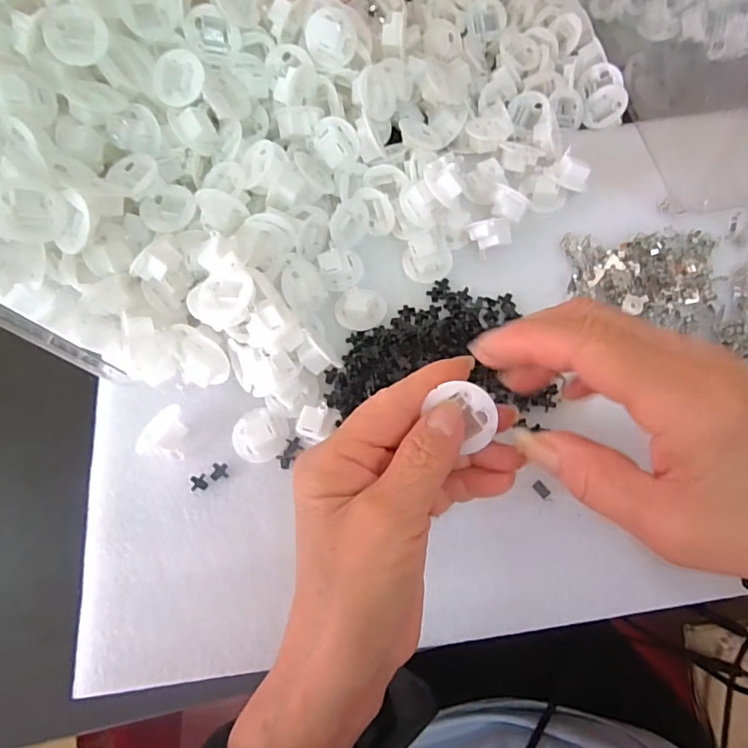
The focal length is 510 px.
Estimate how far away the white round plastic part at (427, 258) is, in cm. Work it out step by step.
Edges: (401, 258), (453, 258)
Real size ≈ 3.4 cm
Apparent size = 453 − 401 = 52 px
Depth = focal length × real size / apparent size = 510 × 3.4 / 52 = 33.3 cm
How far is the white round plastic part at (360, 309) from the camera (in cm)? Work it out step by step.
Edges: (334, 309), (387, 309)
Real size ≈ 3.3 cm
Apparent size = 387 − 334 = 53 px
Depth = focal length × real size / apparent size = 510 × 3.3 / 53 = 31.8 cm
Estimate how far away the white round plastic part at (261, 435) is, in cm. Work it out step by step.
Edges: (231, 434), (291, 434)
Real size ≈ 3.5 cm
Apparent size = 291 − 231 = 60 px
Depth = focal length × real size / apparent size = 510 × 3.5 / 60 = 29.8 cm
